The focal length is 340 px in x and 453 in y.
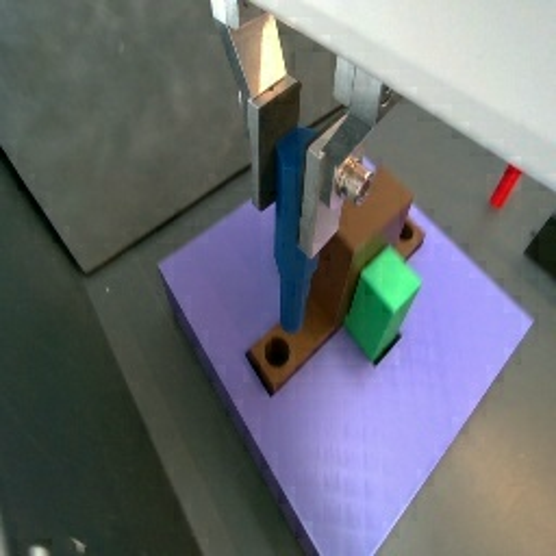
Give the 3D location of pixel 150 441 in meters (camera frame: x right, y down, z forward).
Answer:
(-0.100, 0.101, 0.281)

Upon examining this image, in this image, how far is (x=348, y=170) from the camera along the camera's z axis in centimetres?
11.1

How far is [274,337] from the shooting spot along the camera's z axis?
0.259 meters

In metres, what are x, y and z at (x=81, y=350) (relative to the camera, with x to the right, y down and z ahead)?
(-0.148, 0.041, 0.263)

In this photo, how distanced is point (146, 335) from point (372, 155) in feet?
1.086

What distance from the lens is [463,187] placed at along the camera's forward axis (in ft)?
1.417

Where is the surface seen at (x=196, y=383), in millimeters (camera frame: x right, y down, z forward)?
(-67, 70, 306)

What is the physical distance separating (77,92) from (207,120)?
0.133 m

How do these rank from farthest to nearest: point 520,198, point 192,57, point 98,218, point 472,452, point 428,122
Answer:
1. point 428,122
2. point 520,198
3. point 192,57
4. point 98,218
5. point 472,452

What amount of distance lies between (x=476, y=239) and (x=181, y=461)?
36.4cm

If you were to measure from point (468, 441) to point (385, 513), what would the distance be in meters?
0.123

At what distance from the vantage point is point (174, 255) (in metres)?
0.302

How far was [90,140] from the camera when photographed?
34.0 cm

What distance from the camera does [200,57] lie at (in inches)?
15.19

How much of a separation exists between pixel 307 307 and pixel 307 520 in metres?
0.114

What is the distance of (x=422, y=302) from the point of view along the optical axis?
0.945 feet

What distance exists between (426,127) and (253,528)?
17.76 inches

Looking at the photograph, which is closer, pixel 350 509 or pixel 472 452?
pixel 350 509

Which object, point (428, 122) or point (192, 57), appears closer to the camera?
point (192, 57)

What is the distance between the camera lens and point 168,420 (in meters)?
0.291

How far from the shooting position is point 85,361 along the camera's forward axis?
0.854 feet

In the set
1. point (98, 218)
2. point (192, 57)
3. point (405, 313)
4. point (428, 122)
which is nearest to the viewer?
point (405, 313)

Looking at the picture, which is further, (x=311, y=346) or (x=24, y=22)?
(x=24, y=22)
